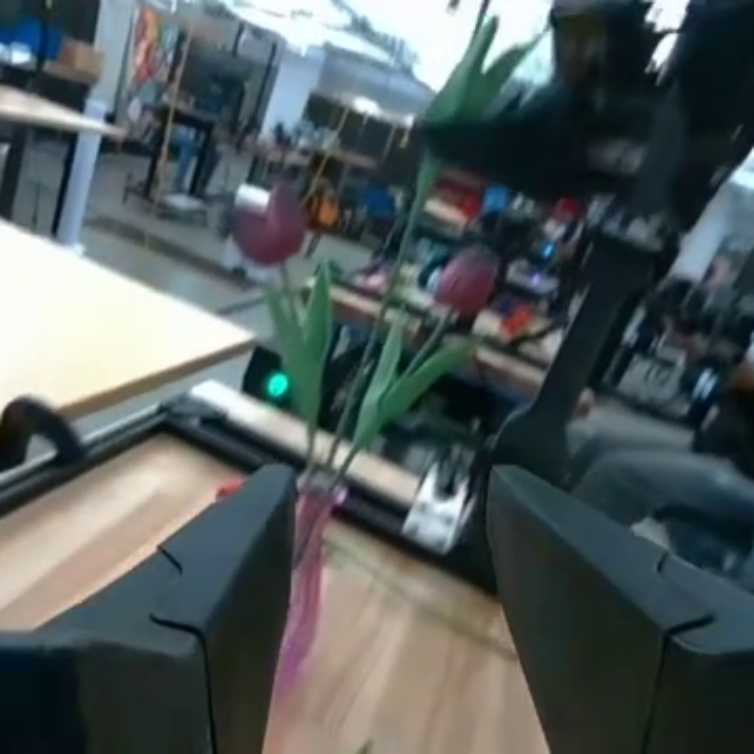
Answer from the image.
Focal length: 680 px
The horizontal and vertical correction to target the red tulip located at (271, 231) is 5.1 cm to the left and 0.2 cm up.
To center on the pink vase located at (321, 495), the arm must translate left.
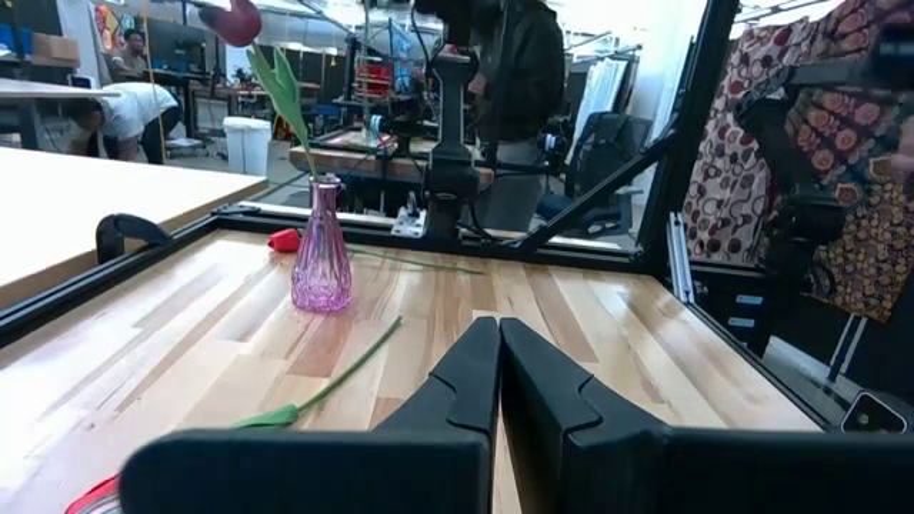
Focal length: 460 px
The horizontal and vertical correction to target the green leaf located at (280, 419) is 14.8 cm to the left and 17.9 cm down.
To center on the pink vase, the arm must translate left.
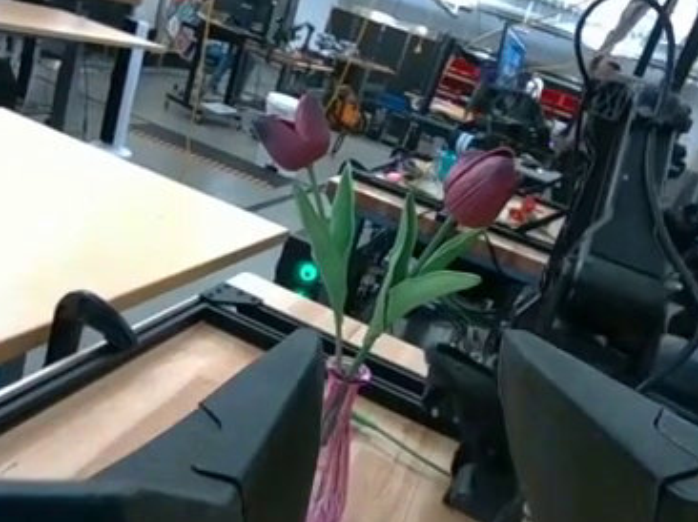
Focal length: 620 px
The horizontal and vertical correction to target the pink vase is 3.8 cm to the left and 28.4 cm down.
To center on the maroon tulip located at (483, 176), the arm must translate right.
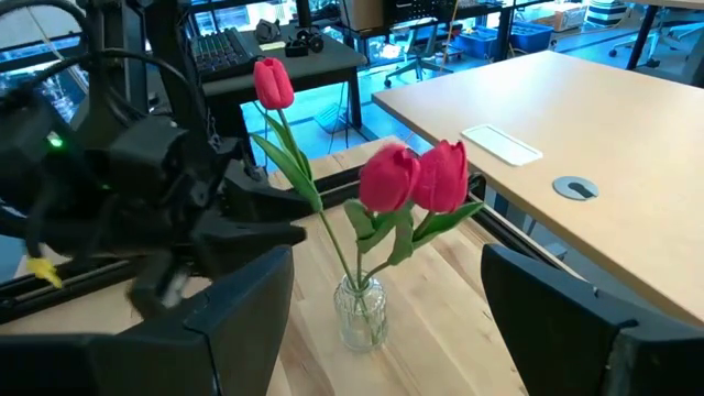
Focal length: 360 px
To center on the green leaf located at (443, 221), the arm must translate right.
